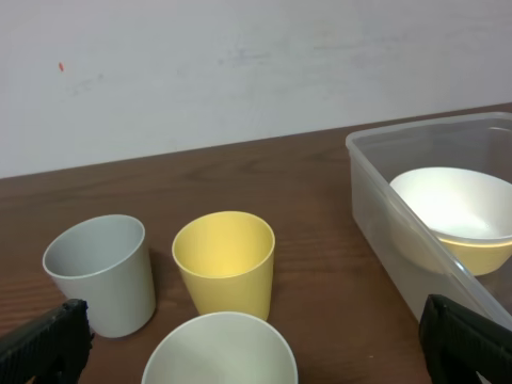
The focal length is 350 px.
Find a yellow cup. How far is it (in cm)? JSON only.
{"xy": [222, 246], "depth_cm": 30.0}
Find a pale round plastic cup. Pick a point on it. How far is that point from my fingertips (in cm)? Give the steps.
Where the fingertips would meet: pixel (244, 315), depth ≈ 9.5 cm
Pale round plastic cup: pixel (97, 282), depth ≈ 24.5 cm
Forward = object depth − fingertip depth = 24.5 − 9.5 = 15.0 cm
Right of the fingertips ≈ -10.6 cm
Down from the fingertips ≈ 3.0 cm
Straight-line distance = √(forward² + right² + down²) = √(15.0² + (-10.6)² + 3.0²) = 18.6 cm
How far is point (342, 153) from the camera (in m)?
0.54
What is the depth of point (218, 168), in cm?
53.6
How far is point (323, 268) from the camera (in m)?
0.34
